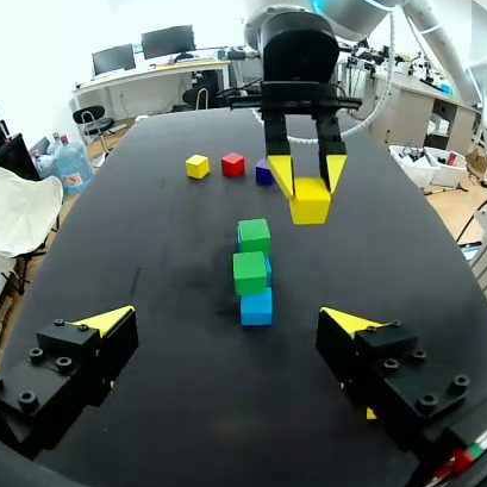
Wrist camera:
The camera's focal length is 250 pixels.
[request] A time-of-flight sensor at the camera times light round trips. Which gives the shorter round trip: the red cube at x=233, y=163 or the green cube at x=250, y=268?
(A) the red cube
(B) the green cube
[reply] B
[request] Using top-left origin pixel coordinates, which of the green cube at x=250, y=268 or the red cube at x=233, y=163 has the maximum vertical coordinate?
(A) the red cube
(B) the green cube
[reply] B
